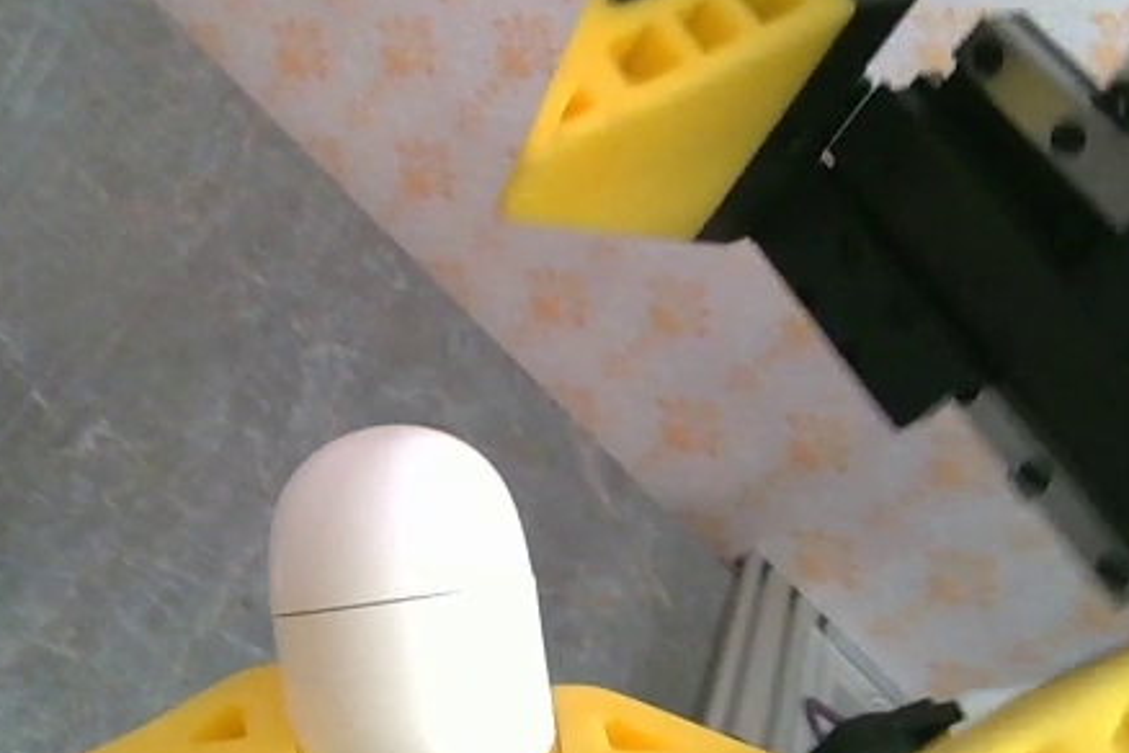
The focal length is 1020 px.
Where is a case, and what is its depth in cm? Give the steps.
Location: (405, 669)
Edge pixels: (290, 718), (551, 681)
Apparent span = √((551 - 290)² + (718 - 681)²) = 264 px
Actual span ≈ 2.0 cm
Depth = focal length × actual span / apparent span = 1020 × 2.0 / 264 = 7.7 cm
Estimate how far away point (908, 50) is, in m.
0.64
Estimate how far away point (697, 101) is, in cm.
16.3
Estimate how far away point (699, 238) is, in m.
0.21
